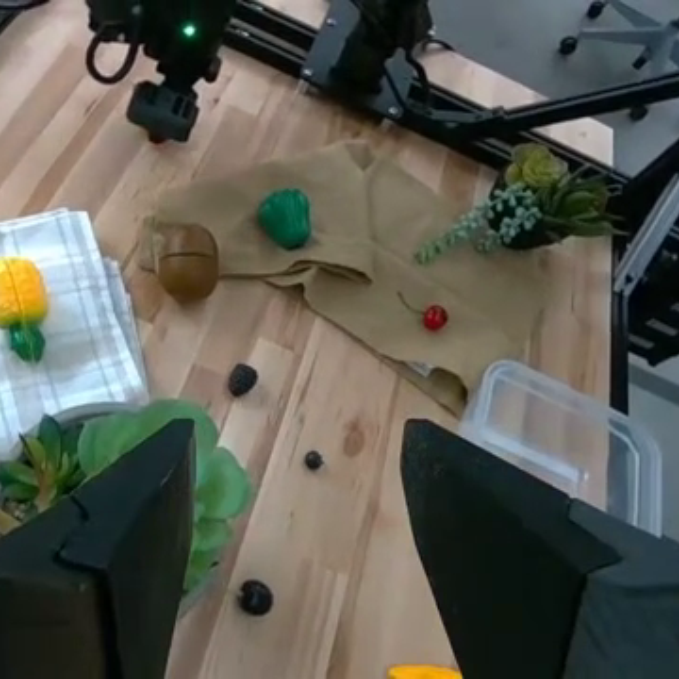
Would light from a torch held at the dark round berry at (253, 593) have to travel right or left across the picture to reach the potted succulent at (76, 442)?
left
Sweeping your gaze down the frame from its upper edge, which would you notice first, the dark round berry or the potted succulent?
the potted succulent
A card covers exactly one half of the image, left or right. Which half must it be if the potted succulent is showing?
right
